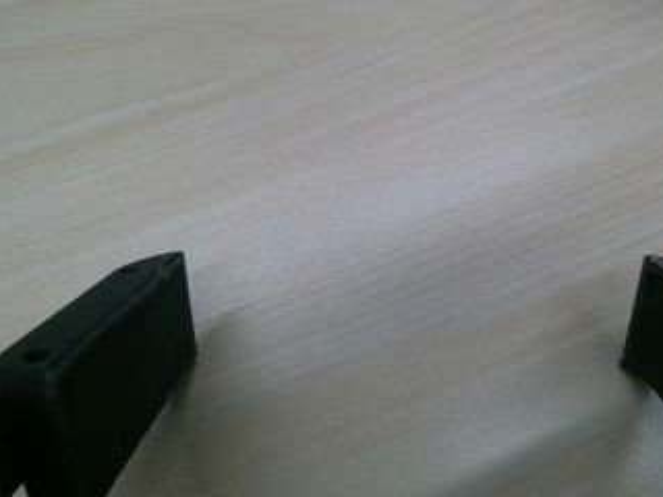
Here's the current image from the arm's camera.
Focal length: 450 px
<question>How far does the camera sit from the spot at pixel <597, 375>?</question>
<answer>Roughly 8.9 cm.</answer>
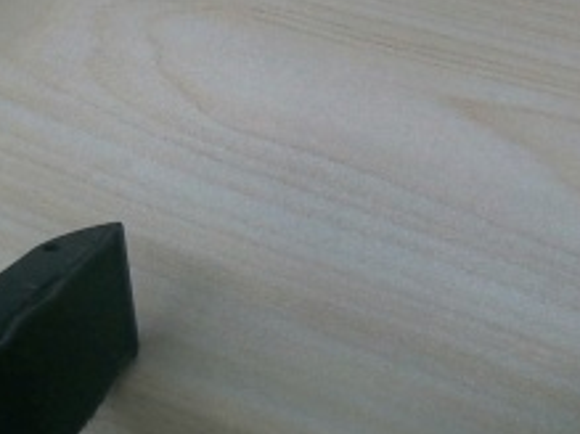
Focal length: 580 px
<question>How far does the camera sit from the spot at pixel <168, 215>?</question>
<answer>Roughly 11.4 cm.</answer>
